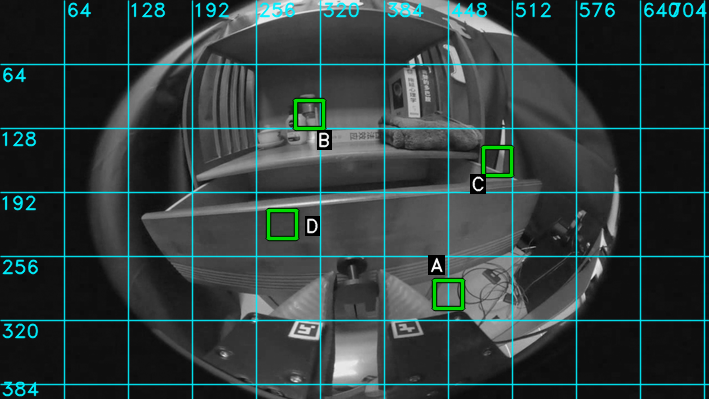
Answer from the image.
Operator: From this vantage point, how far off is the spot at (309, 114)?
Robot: 44.1 cm
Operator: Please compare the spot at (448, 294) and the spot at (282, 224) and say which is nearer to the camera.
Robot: the spot at (282, 224)
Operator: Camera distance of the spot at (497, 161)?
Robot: 90.0 cm
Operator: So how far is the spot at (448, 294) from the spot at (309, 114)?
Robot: 104.8 cm
